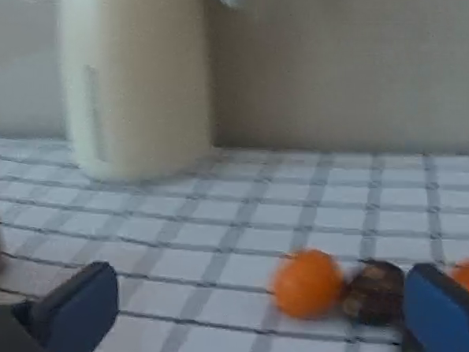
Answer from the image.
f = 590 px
- Give the depth of the orange at (307, 282) relative to the camera.
- That's 0.305 meters.
- Can I get the width of the orange at (307, 282)?
- About 0.039 meters across.
- Work out how far the dark round fruit at (373, 296) is from the camera's viewpoint.
- I'd estimate 0.302 meters.
- What is the distance between the dark round fruit at (373, 296) and the orange at (307, 282), measured point to point?
- 0.036 meters or so.
